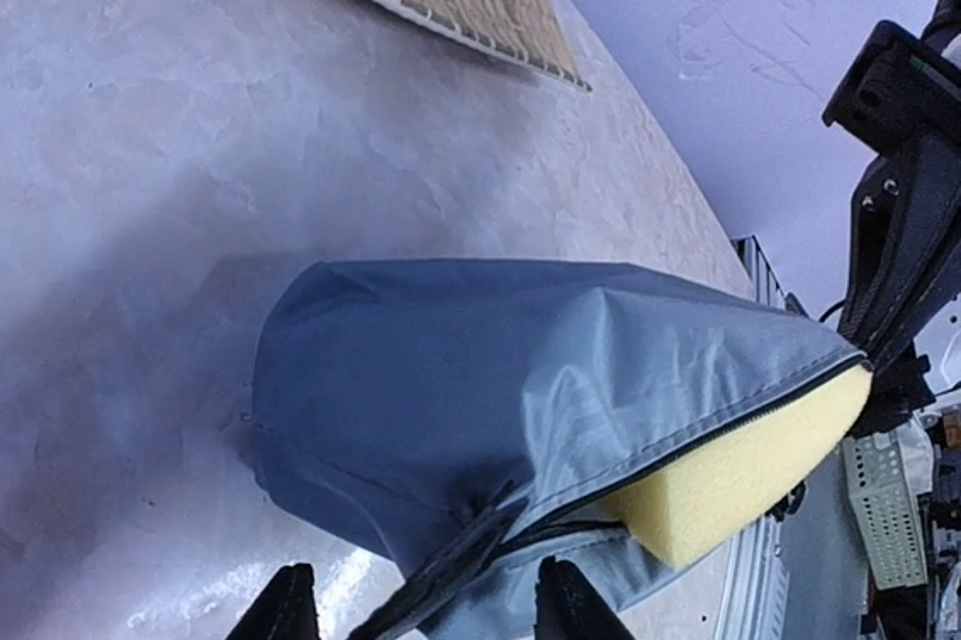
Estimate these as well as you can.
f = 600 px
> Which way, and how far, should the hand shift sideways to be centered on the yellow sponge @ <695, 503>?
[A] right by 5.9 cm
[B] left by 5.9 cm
[A]
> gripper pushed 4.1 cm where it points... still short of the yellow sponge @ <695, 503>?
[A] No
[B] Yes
[A]
